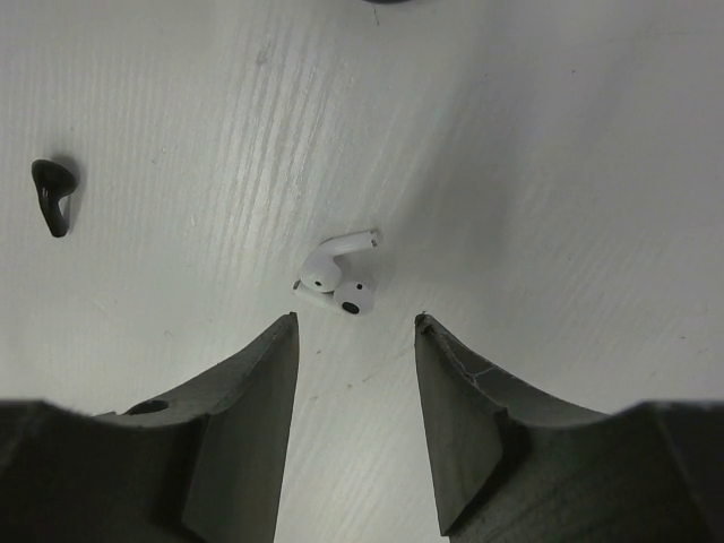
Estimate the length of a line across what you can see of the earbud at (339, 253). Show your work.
Physical span ≈ 3.0 cm
Endpoints: (308, 287), (359, 233)
Span in the image = √((359 − 308)² + (287 − 233)²) = 74 px
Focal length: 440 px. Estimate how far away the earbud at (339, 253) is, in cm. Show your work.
Distance = focal length × physical span / span in the image = 440 × 3.0 / 74 = 17.8 cm
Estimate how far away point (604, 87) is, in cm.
13.4
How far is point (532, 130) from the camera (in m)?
0.142
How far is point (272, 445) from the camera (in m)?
0.105
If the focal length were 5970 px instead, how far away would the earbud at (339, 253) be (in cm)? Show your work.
Distance = focal length × physical span / span in the image = 5970 × 3.0 / 74 = 242.0 cm
